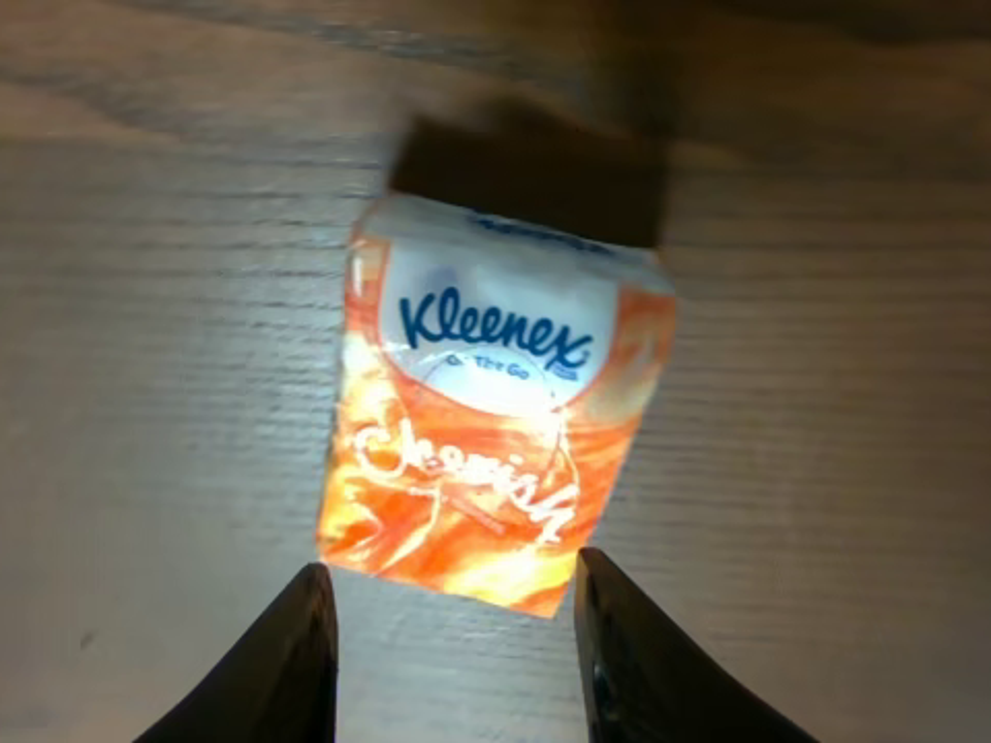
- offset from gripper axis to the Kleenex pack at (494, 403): right 0.9 centimetres, then up 2.0 centimetres
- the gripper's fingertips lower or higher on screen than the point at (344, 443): lower
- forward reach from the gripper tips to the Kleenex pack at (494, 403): 2.6 centimetres
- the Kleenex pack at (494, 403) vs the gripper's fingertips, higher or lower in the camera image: higher
